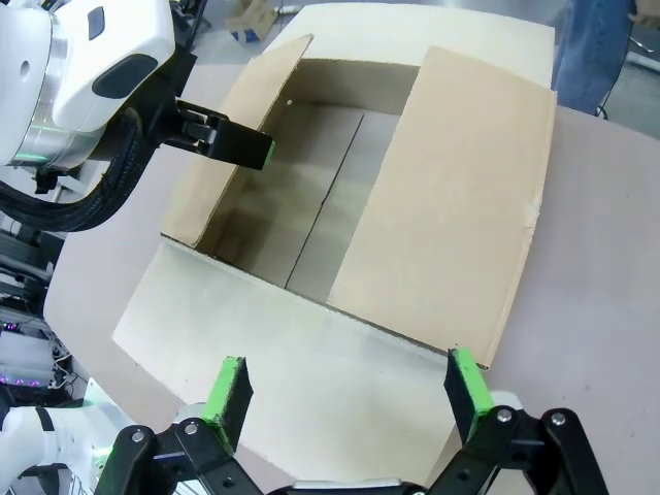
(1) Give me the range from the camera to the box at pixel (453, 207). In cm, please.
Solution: 23.9 cm
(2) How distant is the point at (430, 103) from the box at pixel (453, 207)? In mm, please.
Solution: 89 mm
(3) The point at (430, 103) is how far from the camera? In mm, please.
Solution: 264 mm
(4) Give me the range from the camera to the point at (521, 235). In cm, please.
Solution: 22.1 cm
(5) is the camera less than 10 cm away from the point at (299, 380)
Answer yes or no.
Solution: no
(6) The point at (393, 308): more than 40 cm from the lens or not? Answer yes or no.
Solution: no
